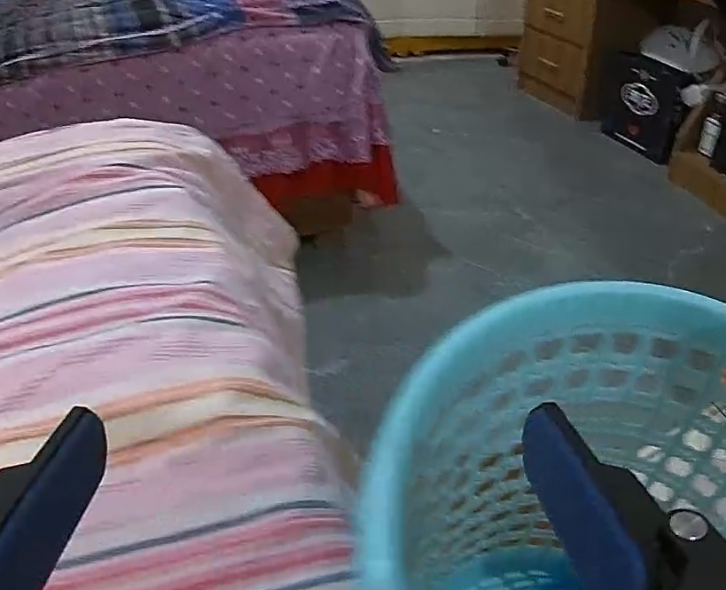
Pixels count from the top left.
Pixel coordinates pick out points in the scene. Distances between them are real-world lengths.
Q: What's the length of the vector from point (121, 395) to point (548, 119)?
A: 188.3 cm.
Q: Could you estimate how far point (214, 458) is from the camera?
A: 18.3 cm.
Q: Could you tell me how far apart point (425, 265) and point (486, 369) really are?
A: 88.4 cm.
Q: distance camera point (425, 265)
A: 111.1 cm.
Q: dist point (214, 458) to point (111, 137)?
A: 29.1 cm.
